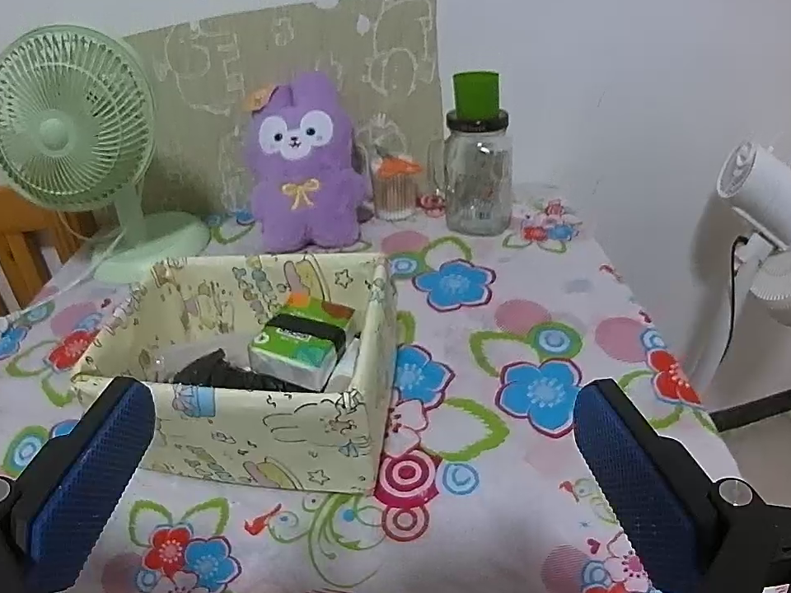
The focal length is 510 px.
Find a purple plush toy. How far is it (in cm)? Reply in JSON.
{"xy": [309, 192], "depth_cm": 58.0}
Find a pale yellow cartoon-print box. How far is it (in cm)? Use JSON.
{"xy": [217, 434], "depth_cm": 27.7}
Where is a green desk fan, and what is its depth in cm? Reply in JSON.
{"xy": [67, 95], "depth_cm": 43.8}
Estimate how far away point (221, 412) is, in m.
0.266
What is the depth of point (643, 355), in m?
0.375
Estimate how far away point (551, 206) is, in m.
0.638
